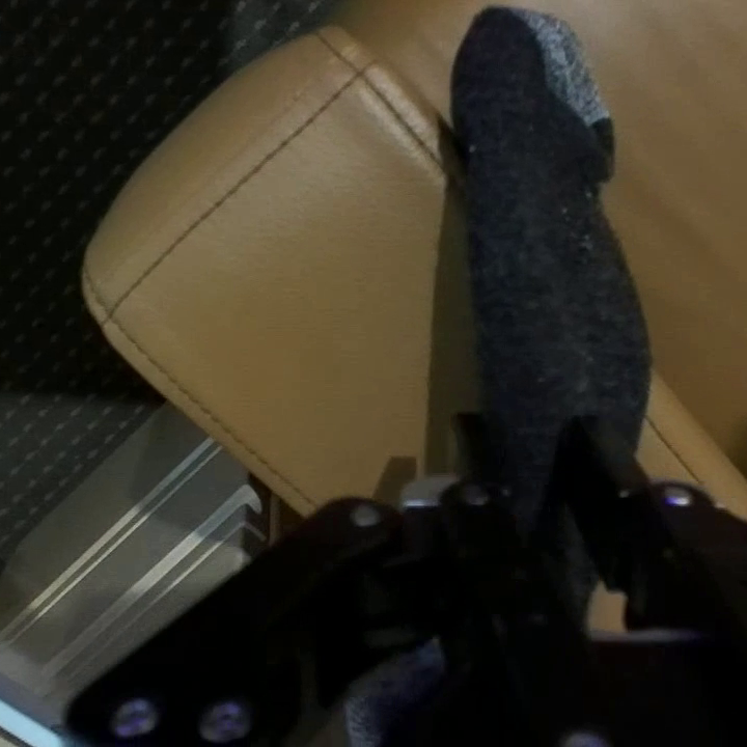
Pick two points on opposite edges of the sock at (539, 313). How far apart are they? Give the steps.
Real size ≈ 4.1 cm
Edges: (476, 321), (638, 302)
Size in the image = √((638 − 476)² + (321 − 302)²) = 163 px
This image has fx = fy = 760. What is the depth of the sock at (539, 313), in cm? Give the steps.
Depth = focal length × real size / size in the image = 760 × 4.1 / 163 = 19.1 cm
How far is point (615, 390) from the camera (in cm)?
18.1
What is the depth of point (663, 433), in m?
0.247
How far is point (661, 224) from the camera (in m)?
0.419
